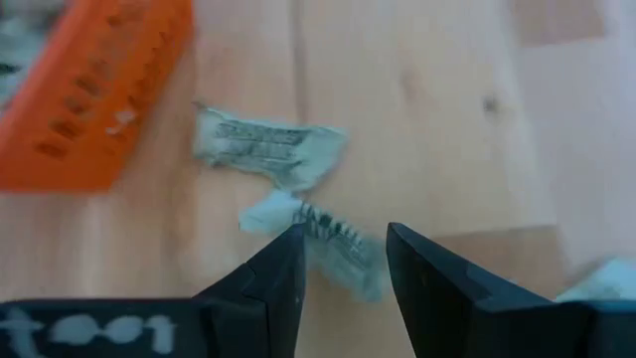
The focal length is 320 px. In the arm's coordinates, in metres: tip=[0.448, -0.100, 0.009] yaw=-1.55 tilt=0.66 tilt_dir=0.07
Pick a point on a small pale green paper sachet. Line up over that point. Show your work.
Small pale green paper sachet: at (333, 242)
Where the gripper would land: (349, 238)
Error right in the image ~ -0.006 m
Error up in the image ~ -0.001 m
Image right, in the arm's axes = (cos(yaw), sin(yaw)) = (cos(-1.55), sin(-1.55)) = (0.021, -1.000)
Image up, in the arm's axes = (-sin(yaw), cos(yaw)) = (1.000, 0.021)
Move = error right * image right + error up * image up = -0.006 * (0.021, -1.000) + (-0.001) * (1.000, 0.021) = (-0.001, 0.006) m
Goal = tip + move = (0.448, -0.100) + (-0.001, 0.006) = (0.447, -0.094) m
Distance to move = sqrt((-0.001)**2 + 0.006**2) = 0.006 m
Lined up to begin with (within 0.02 m)? 0.006 < 0.02, so yes
